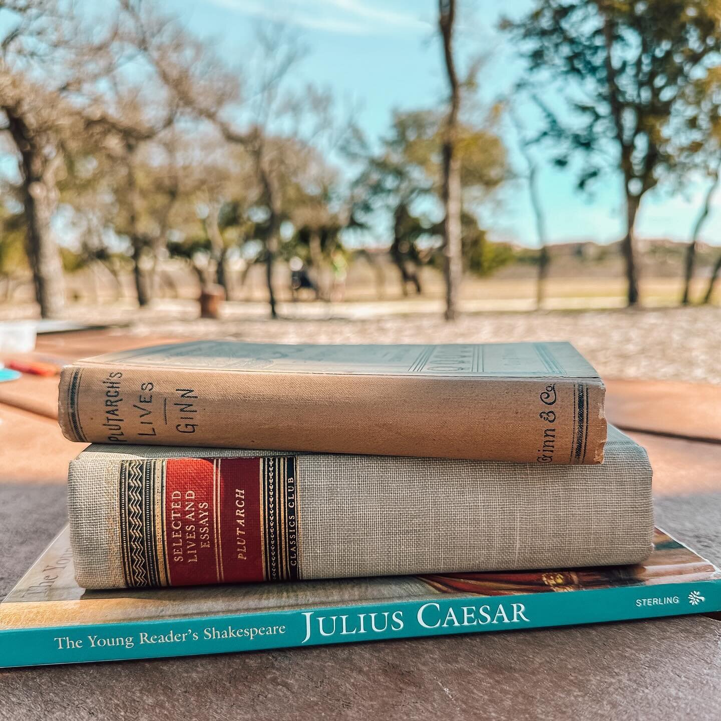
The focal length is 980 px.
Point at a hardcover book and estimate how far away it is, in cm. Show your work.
Location: (345, 513)
Edge pixels: (72, 517), (652, 509)
Apparent size = √((652 − 72)² + (517 − 509)²) = 580 px
Real size ≈ 20.2 cm
Depth = focal length × real size / apparent size = 980 × 20.2 / 580 = 34.1 cm
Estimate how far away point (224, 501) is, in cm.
33.6
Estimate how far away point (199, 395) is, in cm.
33.8
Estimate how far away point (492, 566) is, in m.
0.345
